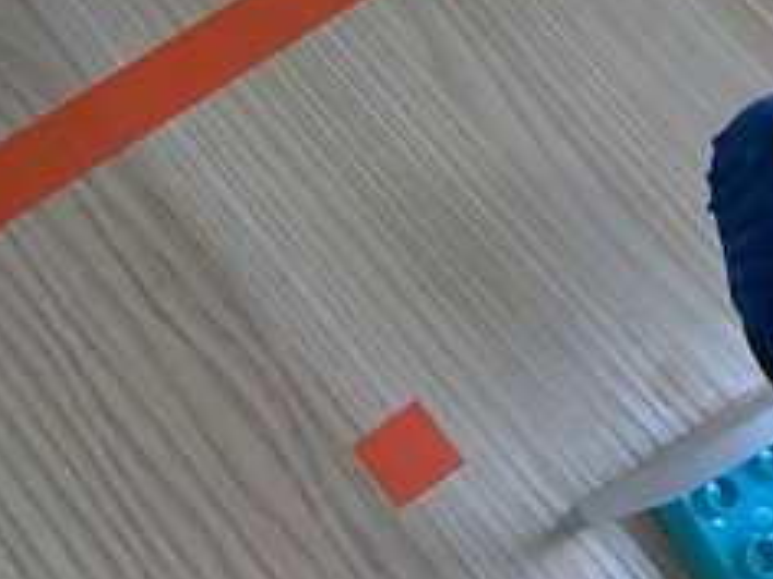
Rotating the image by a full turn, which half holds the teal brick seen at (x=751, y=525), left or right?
right
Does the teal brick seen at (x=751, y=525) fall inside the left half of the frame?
no
